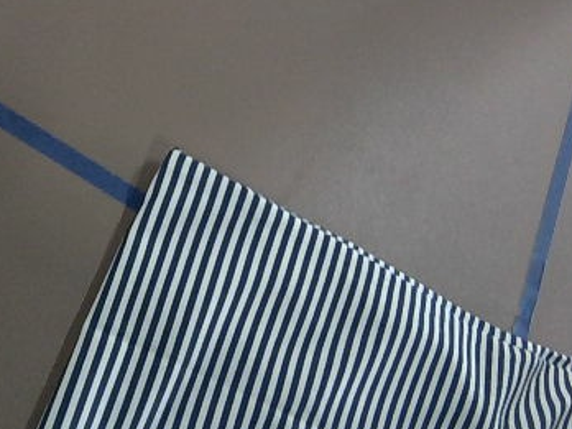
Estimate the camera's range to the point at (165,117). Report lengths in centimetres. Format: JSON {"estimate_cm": 36.0}
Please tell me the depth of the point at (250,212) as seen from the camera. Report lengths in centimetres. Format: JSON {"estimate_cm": 36.2}
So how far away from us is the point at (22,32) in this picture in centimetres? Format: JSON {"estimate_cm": 34.0}
